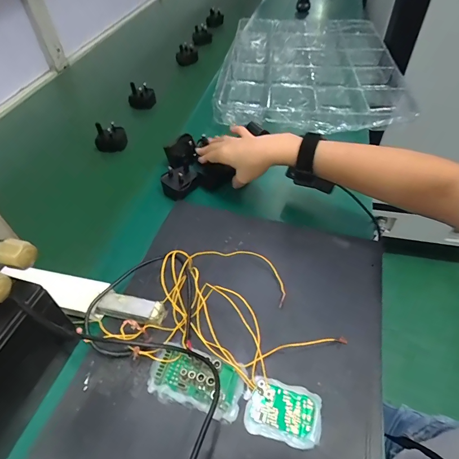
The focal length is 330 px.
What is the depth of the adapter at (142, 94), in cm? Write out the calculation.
Edges: (128, 97), (155, 97)
True size ≈ 5.8 cm
Size in the image = 155 - 128 = 27 px
Distance from the camera = focal length * true size / size in the image = 330 * 5.8 / 27 = 70.9 cm
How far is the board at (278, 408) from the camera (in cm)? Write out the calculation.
Edges: (246, 404), (321, 427)
True size ≈ 7.3 cm
Size in the image = sqrt((321 - 246)^2 + (427 - 404)^2) = 78 px
Distance from the camera = focal length * true size / size in the image = 330 * 7.3 / 78 = 30.9 cm
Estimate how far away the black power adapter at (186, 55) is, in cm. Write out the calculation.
Edges: (185, 42), (185, 66)
True size ≈ 6.1 cm
Size in the image = 66 - 42 = 24 px
Distance from the camera = focal length * true size / size in the image = 330 * 6.1 / 24 = 83.9 cm
